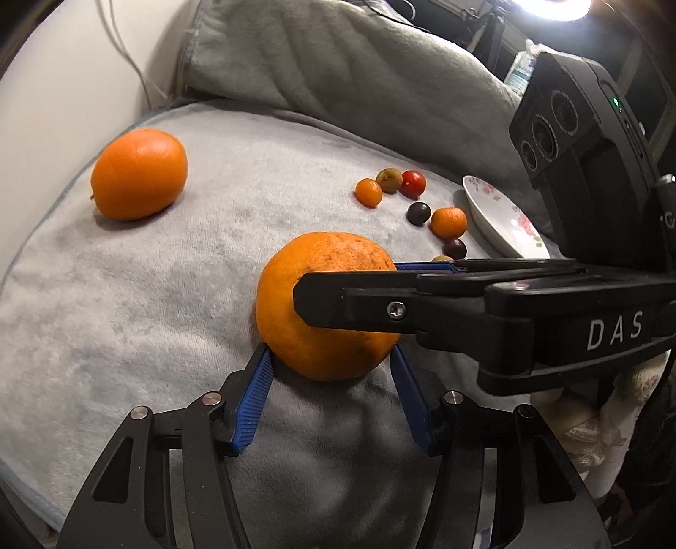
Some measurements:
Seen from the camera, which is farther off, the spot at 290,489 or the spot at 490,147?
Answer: The spot at 490,147
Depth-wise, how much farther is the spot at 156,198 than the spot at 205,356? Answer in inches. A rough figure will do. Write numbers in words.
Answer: One inch
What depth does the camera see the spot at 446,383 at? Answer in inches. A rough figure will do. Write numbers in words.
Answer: Six inches
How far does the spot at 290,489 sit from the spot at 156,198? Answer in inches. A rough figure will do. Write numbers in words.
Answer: Seven inches
